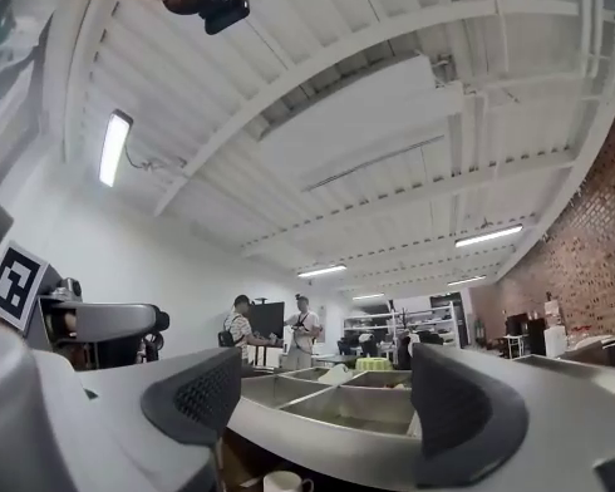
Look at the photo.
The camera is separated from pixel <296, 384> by 18.5 inches.
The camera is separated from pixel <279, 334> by 110.7 inches.
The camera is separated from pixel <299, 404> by 11.9 inches.
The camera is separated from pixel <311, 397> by 13.1 inches.
